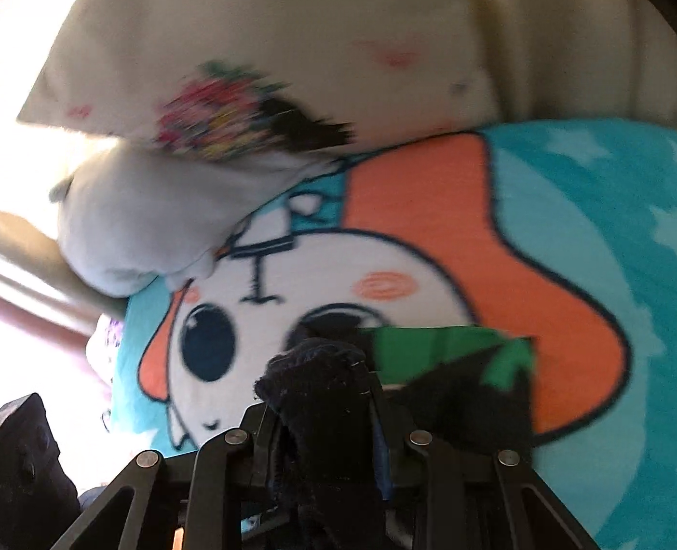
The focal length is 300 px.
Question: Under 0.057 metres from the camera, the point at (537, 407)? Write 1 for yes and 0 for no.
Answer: 0

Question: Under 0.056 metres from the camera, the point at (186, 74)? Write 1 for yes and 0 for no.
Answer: 0

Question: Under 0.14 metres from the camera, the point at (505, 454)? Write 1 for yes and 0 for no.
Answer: 1

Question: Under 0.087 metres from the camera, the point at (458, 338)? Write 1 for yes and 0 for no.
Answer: 0

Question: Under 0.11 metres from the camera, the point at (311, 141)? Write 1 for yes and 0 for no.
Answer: 0

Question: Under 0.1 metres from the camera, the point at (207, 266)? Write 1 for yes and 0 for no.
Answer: 0

